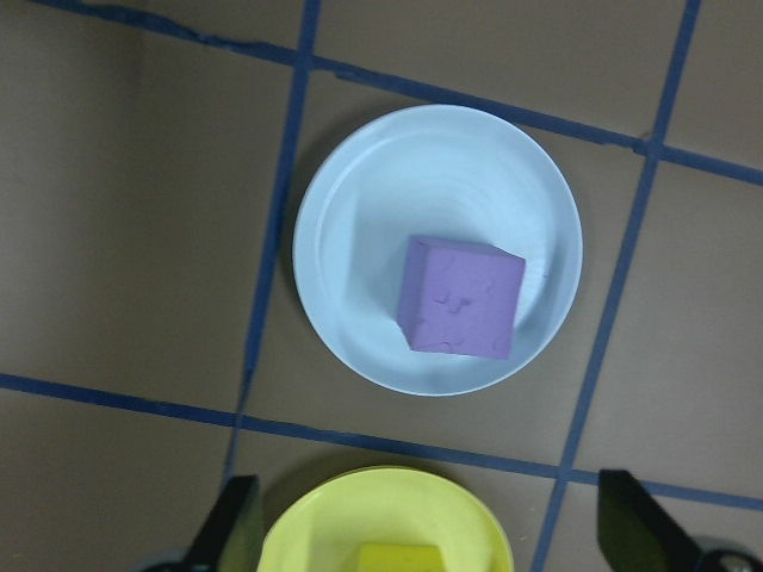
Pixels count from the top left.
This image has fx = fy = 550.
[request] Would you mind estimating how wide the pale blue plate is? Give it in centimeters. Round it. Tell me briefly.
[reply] Somewhere near 19 centimeters.
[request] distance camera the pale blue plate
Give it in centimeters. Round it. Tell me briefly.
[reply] The camera is 35 centimeters from the pale blue plate.
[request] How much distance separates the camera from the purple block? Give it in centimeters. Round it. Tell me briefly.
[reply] It's 31 centimeters away.
